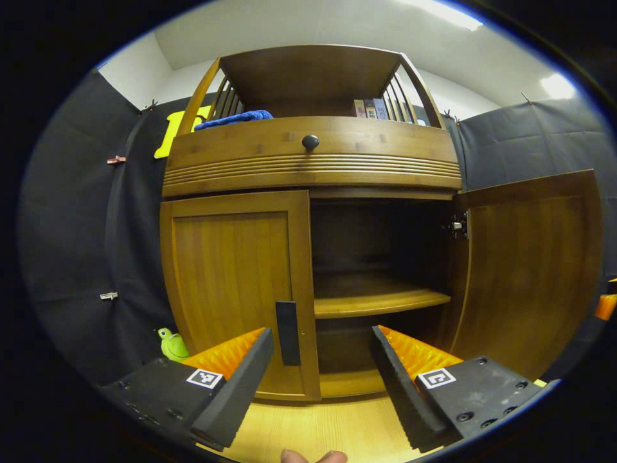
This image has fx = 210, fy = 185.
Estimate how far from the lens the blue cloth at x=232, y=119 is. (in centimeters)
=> 38.0 cm.
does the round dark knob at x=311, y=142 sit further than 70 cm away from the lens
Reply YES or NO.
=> NO.
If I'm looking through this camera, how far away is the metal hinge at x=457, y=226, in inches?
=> 11.8 in.
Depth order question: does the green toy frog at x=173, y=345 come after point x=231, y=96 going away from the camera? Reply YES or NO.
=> NO.
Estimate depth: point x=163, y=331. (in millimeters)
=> 450 mm.
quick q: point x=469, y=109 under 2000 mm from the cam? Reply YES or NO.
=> YES.
